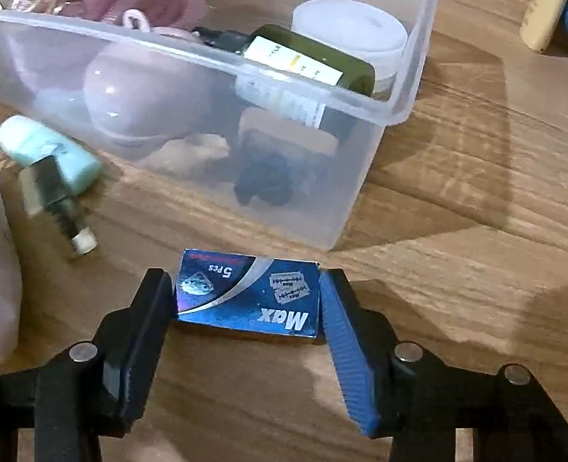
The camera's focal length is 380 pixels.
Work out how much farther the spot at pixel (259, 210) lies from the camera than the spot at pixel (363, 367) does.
6.3 cm
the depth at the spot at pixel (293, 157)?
10.8 cm
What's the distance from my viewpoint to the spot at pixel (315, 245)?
14.4 cm
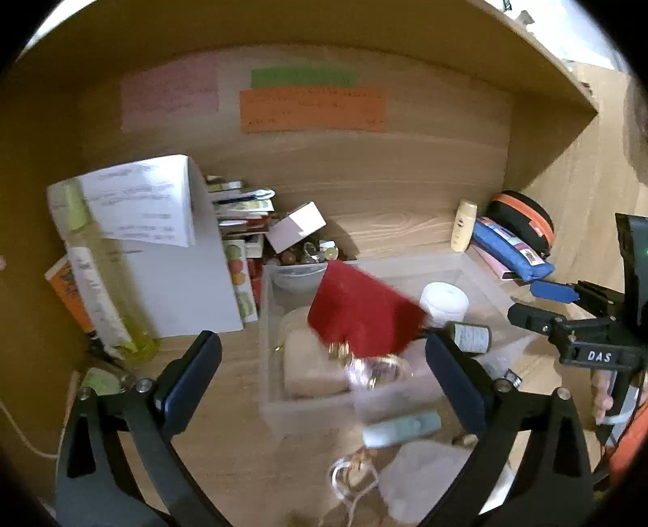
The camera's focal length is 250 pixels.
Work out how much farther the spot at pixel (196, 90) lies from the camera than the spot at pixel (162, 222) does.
7.6 cm
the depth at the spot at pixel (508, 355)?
17.9 cm
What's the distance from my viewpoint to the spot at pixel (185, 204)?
15.4 cm
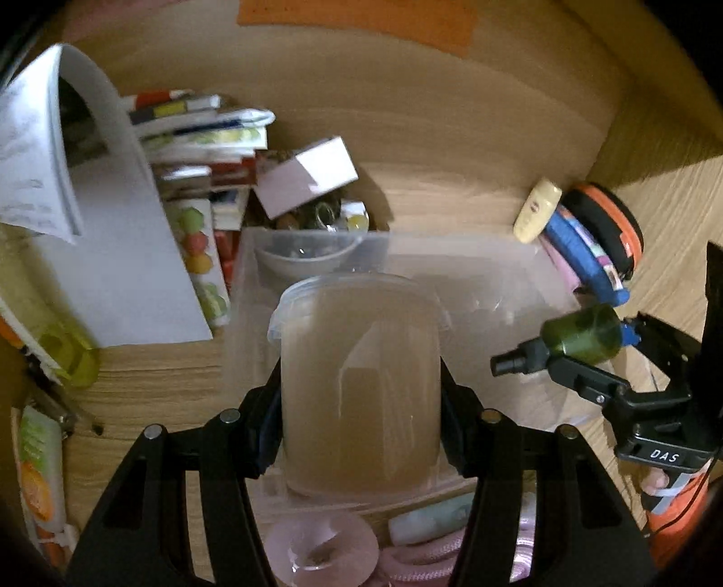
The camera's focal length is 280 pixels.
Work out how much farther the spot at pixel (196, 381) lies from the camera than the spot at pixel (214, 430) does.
10.9 cm
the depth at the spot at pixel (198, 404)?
16.4 cm
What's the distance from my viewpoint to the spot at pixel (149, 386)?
16.1 cm
